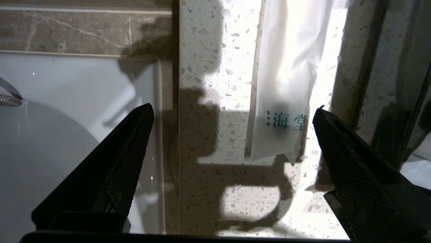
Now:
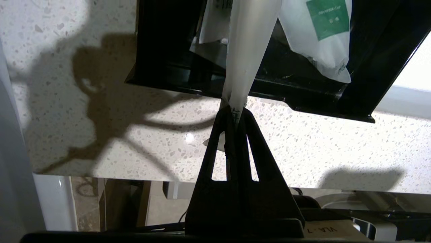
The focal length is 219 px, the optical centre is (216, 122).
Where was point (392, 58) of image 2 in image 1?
out of view
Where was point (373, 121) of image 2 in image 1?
out of view
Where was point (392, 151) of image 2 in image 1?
out of view
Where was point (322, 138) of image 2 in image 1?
out of view
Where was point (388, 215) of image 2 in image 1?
out of view
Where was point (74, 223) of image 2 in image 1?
out of view
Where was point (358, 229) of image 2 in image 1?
out of view
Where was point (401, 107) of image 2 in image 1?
out of view
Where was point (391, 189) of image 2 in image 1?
out of view
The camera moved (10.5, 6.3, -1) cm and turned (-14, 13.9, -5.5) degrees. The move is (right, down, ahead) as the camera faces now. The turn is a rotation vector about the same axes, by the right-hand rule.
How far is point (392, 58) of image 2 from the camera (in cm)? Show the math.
Same point in image 1: out of view, so can't triangulate
Estimated depth ≈ 18.2 cm
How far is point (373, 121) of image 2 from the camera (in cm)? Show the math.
Same point in image 1: out of view, so can't triangulate
Estimated depth ≈ 19.5 cm
